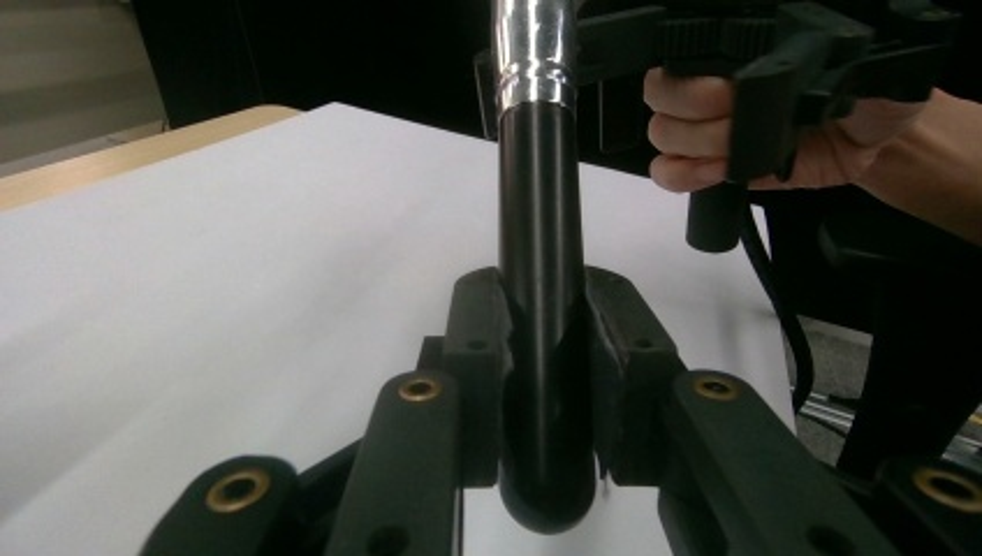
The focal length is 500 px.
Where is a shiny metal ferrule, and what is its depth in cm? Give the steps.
Pixel: (547, 61)
Edges: (496, 59), (573, 59)
Span in pixels = 573 - 496 = 77 px
Real span: about 1.4 cm
Distance = focal length * real span / span in pixels = 500 * 1.4 / 77 = 9.1 cm
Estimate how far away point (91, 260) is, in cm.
29.9
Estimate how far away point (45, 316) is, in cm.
25.7
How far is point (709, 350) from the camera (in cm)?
30.3
